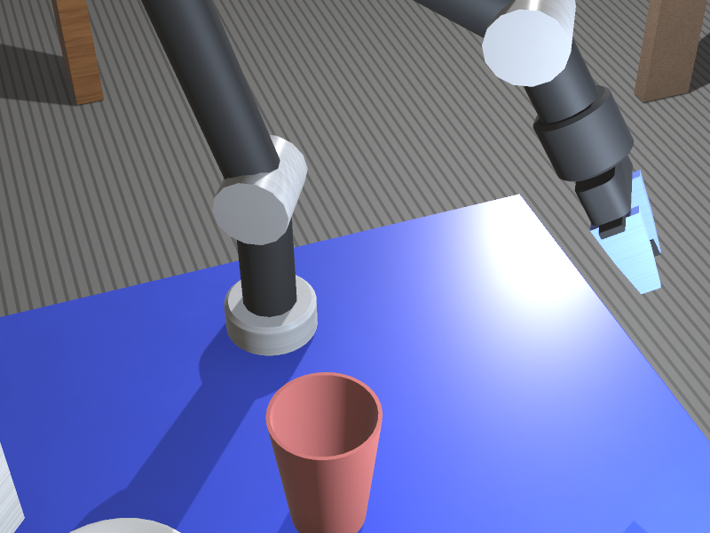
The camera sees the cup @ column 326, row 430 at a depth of 89.9 cm.
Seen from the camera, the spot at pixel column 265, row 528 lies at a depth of 90.3 cm.
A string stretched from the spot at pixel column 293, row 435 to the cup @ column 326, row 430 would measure 2.8 cm.
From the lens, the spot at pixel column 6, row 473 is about 87.2 cm away.
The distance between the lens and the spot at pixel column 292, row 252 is 100.6 cm.
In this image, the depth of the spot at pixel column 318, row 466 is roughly 81.3 cm.
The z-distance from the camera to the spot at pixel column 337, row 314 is 108.4 cm.
